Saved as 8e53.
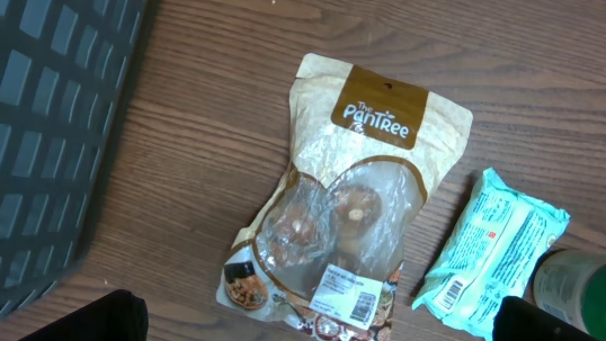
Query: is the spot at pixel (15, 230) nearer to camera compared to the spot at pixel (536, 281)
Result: Yes
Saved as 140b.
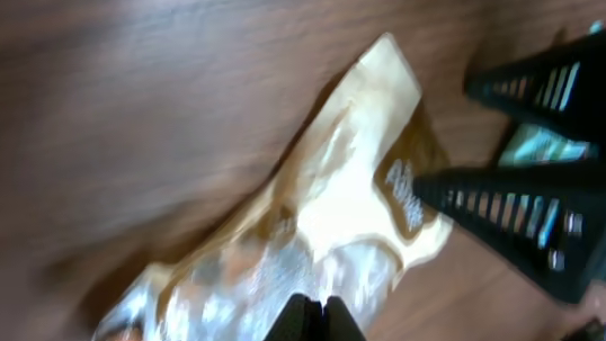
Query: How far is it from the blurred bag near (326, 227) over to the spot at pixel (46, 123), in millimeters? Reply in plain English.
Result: My estimate is 142 mm.
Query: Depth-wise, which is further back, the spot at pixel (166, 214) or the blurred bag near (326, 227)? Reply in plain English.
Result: The blurred bag near (326, 227), it's more distant.
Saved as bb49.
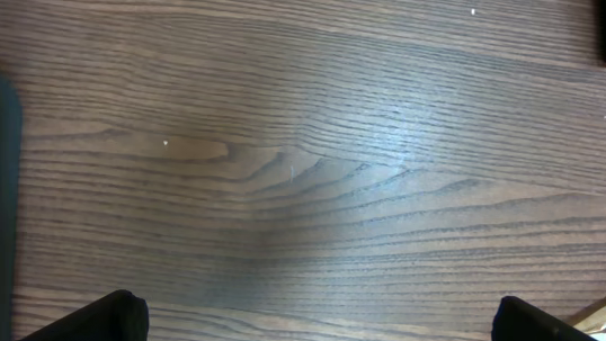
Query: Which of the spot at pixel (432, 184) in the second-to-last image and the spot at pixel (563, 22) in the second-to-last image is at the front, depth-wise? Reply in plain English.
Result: The spot at pixel (432, 184) in the second-to-last image, I think.
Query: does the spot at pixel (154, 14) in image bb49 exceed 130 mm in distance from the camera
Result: Yes
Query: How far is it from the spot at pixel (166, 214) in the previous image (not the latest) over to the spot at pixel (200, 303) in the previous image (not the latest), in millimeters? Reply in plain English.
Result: Looks like 54 mm.
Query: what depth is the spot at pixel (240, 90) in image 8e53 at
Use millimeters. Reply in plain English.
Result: The depth is 326 mm.
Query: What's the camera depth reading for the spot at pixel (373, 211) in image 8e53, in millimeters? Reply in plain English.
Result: Roughly 280 mm.
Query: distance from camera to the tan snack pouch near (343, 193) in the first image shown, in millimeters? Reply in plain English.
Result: It's about 283 mm away.
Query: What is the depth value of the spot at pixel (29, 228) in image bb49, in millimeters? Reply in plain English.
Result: 266 mm from the camera.
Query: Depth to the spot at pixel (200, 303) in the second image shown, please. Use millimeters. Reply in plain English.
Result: Around 194 mm.
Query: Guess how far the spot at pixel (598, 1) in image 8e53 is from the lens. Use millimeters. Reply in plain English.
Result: It's about 317 mm away.
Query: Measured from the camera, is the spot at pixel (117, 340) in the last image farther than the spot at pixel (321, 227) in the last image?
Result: No
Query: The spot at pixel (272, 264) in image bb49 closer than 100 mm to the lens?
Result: No
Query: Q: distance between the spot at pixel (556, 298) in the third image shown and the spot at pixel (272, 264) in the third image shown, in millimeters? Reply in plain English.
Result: Somewhere around 225 mm.
